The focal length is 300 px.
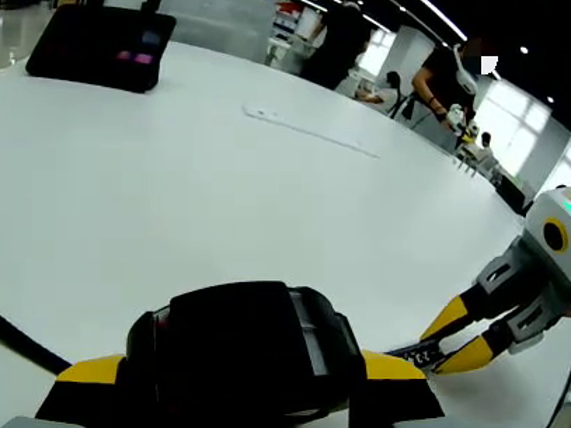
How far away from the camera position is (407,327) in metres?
0.23

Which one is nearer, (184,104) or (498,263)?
(498,263)

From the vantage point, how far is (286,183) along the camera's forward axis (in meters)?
0.34

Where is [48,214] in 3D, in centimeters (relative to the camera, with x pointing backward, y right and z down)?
(-16.2, -16.6, -0.1)

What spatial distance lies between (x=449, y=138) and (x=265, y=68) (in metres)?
1.07

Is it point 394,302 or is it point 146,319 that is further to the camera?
point 394,302

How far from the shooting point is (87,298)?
13.7 cm

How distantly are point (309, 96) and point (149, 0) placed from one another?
4846 millimetres

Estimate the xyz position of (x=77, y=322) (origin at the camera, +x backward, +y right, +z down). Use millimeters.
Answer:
(-123, -109, 58)

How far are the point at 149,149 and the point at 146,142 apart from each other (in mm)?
16

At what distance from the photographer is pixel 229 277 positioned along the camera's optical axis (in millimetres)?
198

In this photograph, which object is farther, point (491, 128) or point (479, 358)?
point (491, 128)

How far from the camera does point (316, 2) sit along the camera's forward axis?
5267 mm

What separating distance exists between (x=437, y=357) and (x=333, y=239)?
5.85 inches

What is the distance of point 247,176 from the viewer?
311 millimetres

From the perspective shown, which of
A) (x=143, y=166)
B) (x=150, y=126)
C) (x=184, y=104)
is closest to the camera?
(x=143, y=166)

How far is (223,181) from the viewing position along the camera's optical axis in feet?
0.93

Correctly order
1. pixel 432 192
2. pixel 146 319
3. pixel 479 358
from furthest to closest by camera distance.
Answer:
pixel 432 192, pixel 479 358, pixel 146 319

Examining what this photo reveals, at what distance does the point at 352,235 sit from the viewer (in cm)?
31.0

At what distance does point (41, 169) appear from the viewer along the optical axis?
0.615 ft

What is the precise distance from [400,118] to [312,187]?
1424mm

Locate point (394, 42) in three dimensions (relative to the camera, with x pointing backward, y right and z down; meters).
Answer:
(-5.366, 2.465, -3.659)

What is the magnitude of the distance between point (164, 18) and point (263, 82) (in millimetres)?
373
